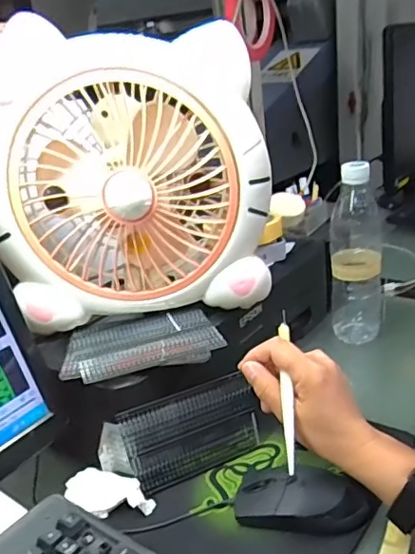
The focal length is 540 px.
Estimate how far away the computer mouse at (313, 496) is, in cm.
46.4
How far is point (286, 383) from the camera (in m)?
0.440
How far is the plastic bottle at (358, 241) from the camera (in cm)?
69.5
